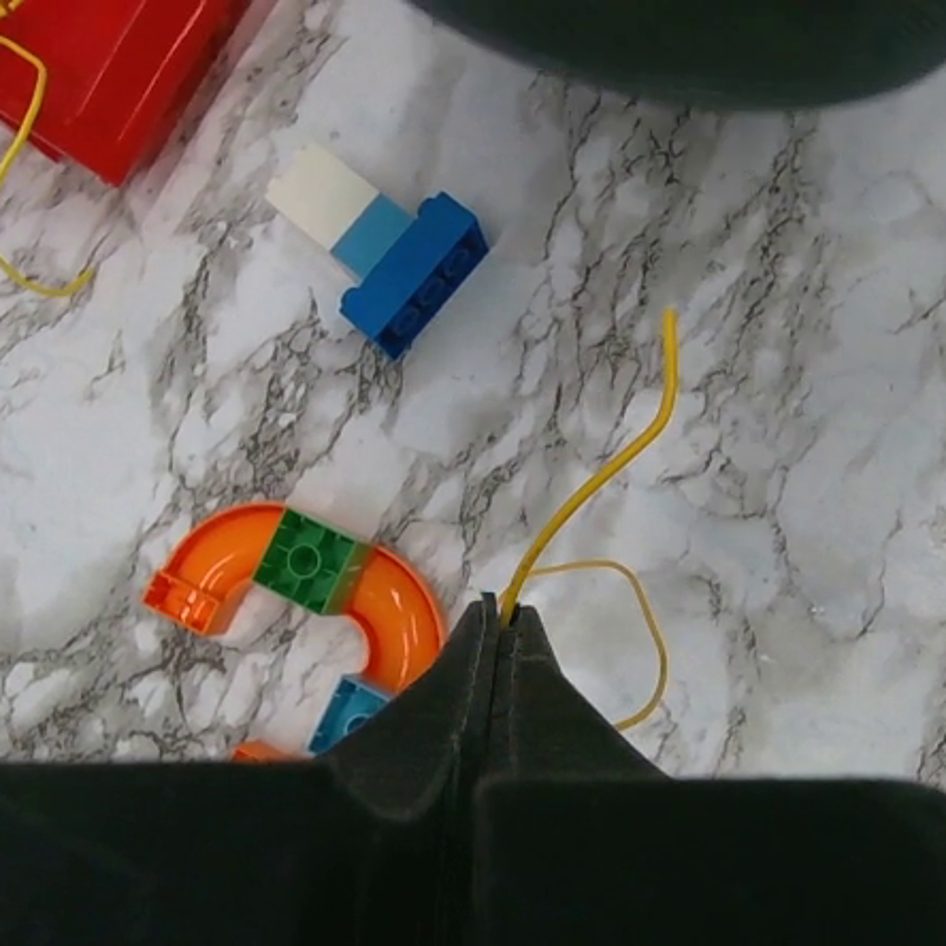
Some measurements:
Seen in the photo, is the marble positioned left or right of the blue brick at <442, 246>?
Right.
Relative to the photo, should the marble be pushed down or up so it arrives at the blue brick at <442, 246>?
Up.
